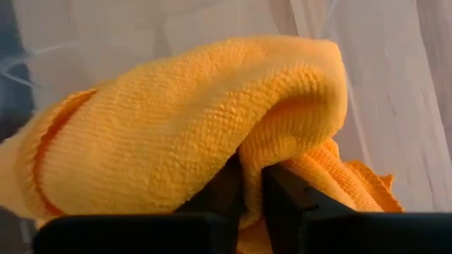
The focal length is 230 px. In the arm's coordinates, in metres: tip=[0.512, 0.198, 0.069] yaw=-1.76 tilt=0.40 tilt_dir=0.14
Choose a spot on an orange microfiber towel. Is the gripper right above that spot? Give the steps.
Orange microfiber towel: at (176, 127)
Where the gripper would land: (256, 153)
Gap right in the image ≈ -0.023 m
Gap up in the image ≈ 0.018 m
Image right, in the arm's axes = (cos(yaw), sin(yaw)) = (cos(-1.76), sin(-1.76)) = (-0.188, -0.982)
Image up, in the arm's axes = (-sin(yaw), cos(yaw)) = (0.982, -0.188)
Move = gap right × image right + gap up × image up = -0.023 × (-0.188, -0.982) + 0.018 × (0.982, -0.188) = (0.022, 0.019) m
Target = tip + move = (0.512, 0.198) + (0.022, 0.019) = (0.534, 0.217) m
Length of the move = √(0.022² + 0.019²) = 0.029 m
Lined up (within 0.02 m)? 0.029 ≥ 0.02, so no
